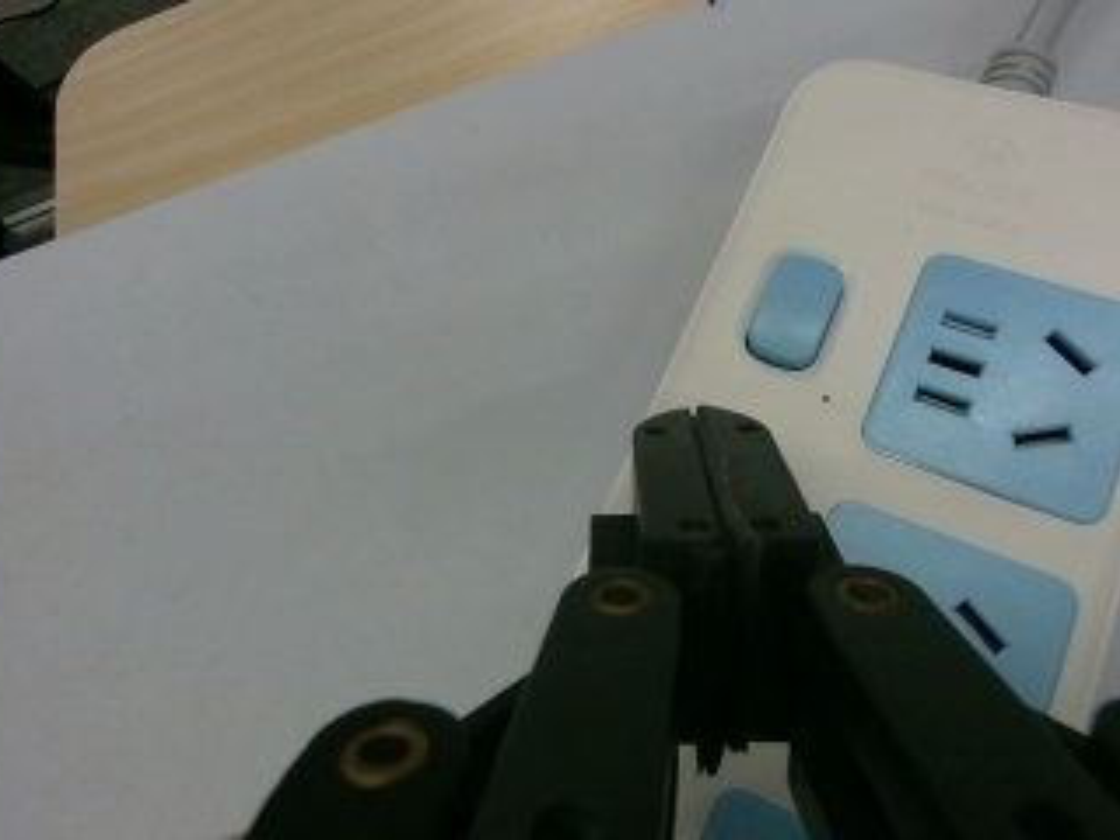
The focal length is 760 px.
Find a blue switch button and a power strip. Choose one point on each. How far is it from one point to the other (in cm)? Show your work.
Blue switch button: pixel (796, 309), depth ≈ 11.7 cm
Power strip: pixel (946, 323), depth ≈ 11.4 cm
Offset in the image plane ≈ 2.2 cm
Depth offset = 11.7 − 11.4 = 0.3 cm
Straight-line distance = √(offset in the image plane² + depth offset²) = √(2.2² + 0.3²) = 2.2 cm
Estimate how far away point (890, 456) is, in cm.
10.9
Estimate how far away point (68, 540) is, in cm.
16.6
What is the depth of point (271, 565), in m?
0.155
